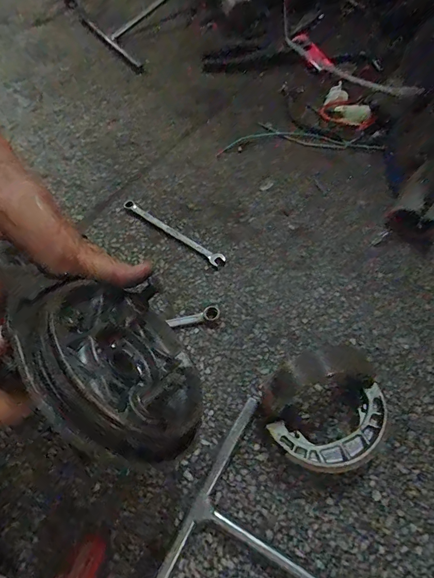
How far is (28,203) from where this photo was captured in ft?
0.740

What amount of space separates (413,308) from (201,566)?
295 mm

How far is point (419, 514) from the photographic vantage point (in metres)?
0.286

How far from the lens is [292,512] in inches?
11.28

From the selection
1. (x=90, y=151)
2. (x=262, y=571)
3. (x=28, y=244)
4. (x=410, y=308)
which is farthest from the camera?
(x=90, y=151)

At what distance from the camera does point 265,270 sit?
0.388 m

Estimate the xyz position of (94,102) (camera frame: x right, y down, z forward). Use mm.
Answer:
(-171, -260, 511)

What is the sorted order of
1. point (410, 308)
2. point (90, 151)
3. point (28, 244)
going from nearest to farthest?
point (28, 244)
point (410, 308)
point (90, 151)

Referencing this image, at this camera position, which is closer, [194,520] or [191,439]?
[194,520]

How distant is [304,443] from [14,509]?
23.6cm

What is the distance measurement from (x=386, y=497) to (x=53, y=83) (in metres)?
0.669

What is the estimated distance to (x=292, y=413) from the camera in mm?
320

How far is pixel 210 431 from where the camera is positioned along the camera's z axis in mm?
314

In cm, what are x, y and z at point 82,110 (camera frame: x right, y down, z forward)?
(-18.6, -24.8, 50.9)

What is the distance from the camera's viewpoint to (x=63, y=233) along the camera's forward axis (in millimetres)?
231

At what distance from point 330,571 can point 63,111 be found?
1.974 ft

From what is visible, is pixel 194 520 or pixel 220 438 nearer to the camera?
pixel 194 520

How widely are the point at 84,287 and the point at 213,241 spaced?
0.639 feet

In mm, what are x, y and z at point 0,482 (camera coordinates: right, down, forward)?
(-174, 156, 293)

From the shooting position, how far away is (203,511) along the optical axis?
0.282 meters

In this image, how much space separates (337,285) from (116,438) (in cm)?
25.6

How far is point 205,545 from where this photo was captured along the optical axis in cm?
27.6

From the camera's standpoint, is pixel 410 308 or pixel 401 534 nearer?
pixel 401 534
